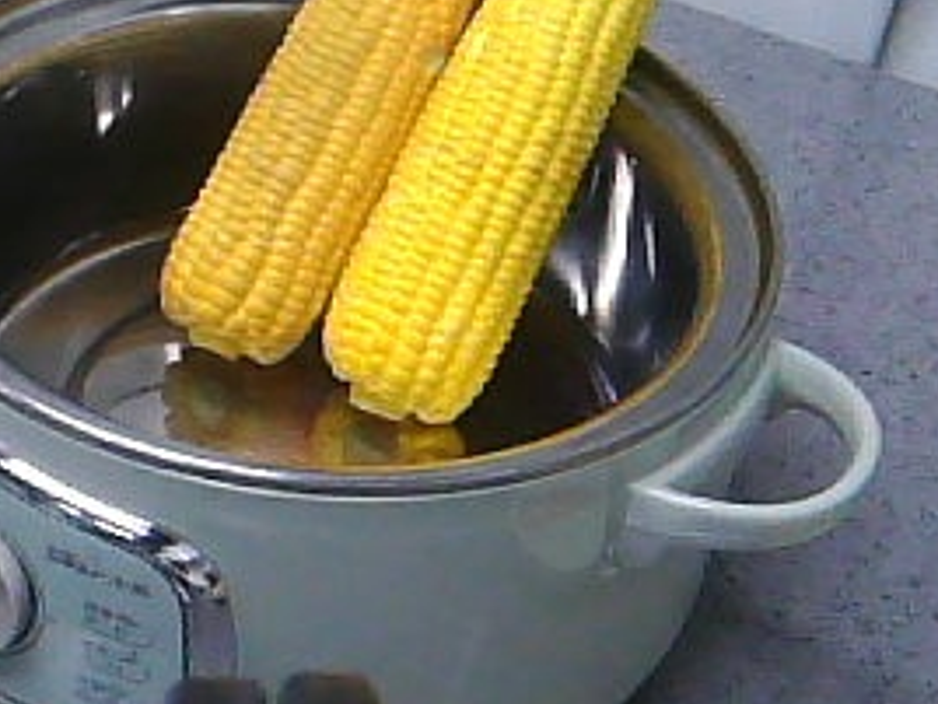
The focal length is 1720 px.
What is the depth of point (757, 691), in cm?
49.8
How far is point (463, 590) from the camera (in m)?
0.383
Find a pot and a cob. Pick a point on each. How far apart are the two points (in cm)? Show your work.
Pot: at (103, 513), depth ≈ 37.4 cm
Cob: at (257, 253), depth ≈ 48.0 cm
Offset in the image plane ≈ 7.2 cm
Depth offset = 48.0 − 37.4 = 10.6 cm
Straight-line distance = √(offset in the image plane² + depth offset²) = √(7.2² + 10.6²) = 12.8 cm
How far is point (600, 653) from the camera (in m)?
0.424
